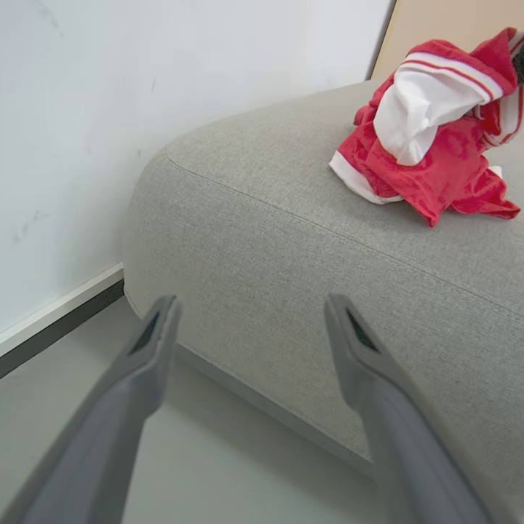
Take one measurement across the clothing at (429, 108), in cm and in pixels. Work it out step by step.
Actual size ≈ 14.9 cm
Opposite edges: (422, 216), (435, 40)
Size in the image = sqrt((435 - 422)^2 + (216 - 40)^2) = 176 px
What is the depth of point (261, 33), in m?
0.675
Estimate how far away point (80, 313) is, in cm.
58.3
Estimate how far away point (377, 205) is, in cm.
33.6
